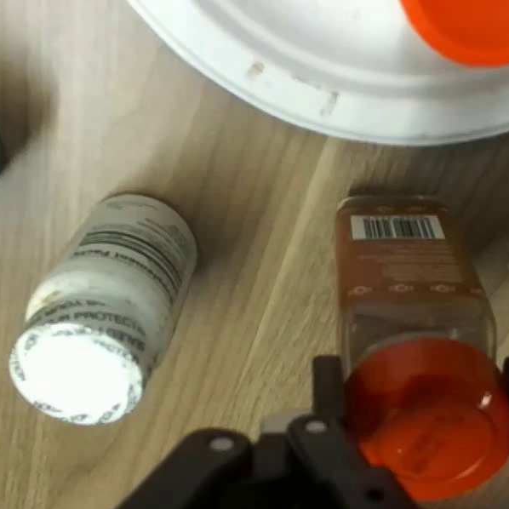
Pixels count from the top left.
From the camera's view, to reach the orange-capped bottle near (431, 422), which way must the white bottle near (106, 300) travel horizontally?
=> Right.
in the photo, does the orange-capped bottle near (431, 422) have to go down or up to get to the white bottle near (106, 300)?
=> Up.
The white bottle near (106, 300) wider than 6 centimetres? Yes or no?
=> No.
